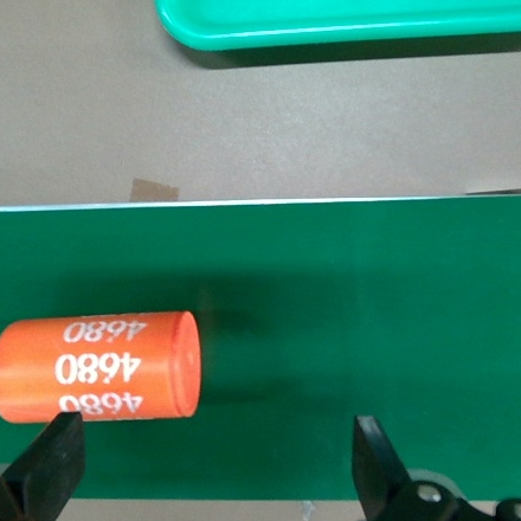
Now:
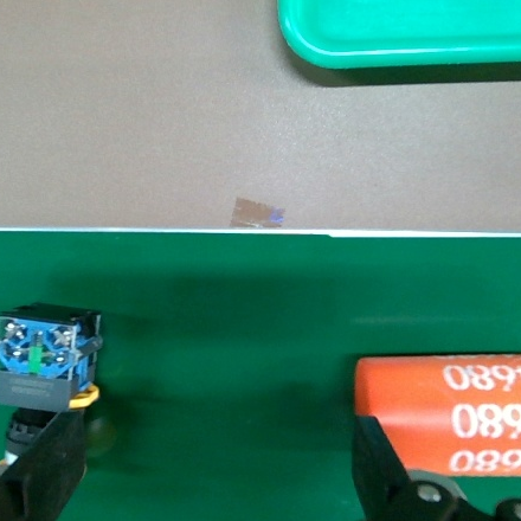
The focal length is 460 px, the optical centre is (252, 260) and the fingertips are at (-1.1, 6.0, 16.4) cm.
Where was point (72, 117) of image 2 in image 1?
out of view
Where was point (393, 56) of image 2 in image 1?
[270, 36]
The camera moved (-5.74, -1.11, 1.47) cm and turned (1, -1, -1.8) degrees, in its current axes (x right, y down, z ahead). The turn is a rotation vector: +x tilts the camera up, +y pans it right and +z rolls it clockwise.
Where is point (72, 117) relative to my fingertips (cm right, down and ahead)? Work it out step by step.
Match in image 1: out of view, so can't triangulate
Depth by eye ≈ 27.1 cm
Right of the camera = (x - centre x) * depth / focal length = (72 - 252) * 27.1 / 460 = -10.6 cm
Down from the camera = (y - centre y) * depth / focal length = (117 - 260) * 27.1 / 460 = -8.4 cm
Offset = (right, down, depth) - fingertips = (-10.6, -8.4, 27.1) - (-1.1, 6.0, 16.4) = (-9.5, -14.4, 10.7) cm
Between the fingers? no
